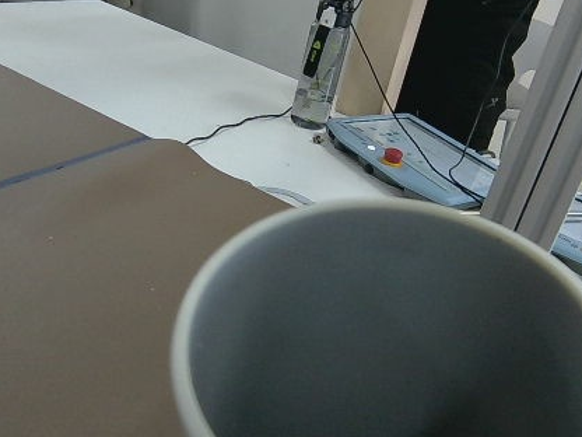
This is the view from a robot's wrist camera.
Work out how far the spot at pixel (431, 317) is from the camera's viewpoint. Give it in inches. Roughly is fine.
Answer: approximately 6 inches
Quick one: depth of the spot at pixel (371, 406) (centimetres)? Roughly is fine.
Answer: approximately 17 centimetres
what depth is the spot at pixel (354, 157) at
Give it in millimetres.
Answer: approximately 1070 millimetres
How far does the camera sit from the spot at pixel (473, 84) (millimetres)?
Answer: approximately 1462 millimetres
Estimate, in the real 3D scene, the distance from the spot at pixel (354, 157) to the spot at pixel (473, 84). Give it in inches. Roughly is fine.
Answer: approximately 21 inches
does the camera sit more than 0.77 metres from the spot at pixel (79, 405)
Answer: no
